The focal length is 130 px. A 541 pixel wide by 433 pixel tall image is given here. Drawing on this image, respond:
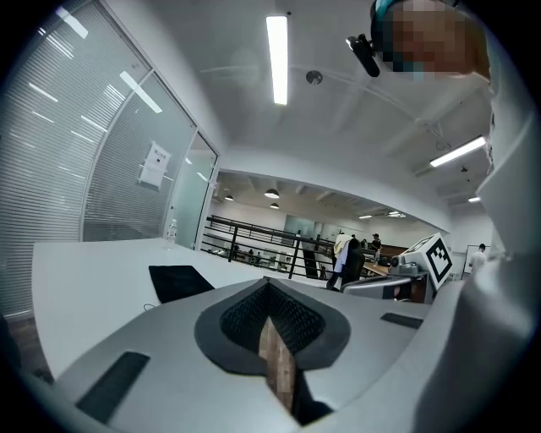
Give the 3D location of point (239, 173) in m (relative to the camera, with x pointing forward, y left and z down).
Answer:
(2.734, 0.636, -0.971)

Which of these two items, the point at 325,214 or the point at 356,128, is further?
the point at 325,214

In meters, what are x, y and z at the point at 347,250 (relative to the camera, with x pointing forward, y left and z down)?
(1.279, -0.899, 0.380)

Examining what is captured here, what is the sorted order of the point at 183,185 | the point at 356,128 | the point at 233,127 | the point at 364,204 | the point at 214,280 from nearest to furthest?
the point at 214,280 → the point at 183,185 → the point at 356,128 → the point at 233,127 → the point at 364,204

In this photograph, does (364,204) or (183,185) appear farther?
(364,204)

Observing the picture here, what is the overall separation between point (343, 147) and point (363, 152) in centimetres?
53.8

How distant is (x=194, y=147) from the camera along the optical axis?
5.864 feet

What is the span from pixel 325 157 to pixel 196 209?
2.86 m

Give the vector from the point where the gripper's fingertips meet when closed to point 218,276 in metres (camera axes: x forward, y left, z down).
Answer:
(0.517, 0.275, 0.270)

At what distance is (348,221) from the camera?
459.0cm

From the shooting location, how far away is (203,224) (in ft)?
8.19

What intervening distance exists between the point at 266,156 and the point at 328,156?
4.414 feet

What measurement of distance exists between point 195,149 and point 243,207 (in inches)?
124.88

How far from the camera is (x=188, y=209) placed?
209.1cm

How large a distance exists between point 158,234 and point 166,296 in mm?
1566

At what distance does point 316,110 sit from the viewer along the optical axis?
81.02 inches

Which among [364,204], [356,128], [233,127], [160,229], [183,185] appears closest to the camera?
[160,229]

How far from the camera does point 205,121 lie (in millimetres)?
1728

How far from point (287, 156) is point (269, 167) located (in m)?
0.47

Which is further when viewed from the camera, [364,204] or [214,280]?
[364,204]

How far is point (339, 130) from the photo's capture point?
2.38 meters

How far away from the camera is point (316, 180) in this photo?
2453 millimetres

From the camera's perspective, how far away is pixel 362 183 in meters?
2.36

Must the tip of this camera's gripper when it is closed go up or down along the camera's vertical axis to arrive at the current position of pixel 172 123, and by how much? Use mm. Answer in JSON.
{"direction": "up", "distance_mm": 1244}

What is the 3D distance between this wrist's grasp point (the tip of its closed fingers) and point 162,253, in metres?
0.91

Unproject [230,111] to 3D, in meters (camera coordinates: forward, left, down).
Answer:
(2.246, 0.820, -2.309)

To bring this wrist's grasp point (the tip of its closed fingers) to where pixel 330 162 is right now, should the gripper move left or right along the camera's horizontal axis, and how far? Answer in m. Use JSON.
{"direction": "right", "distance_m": 1.337}
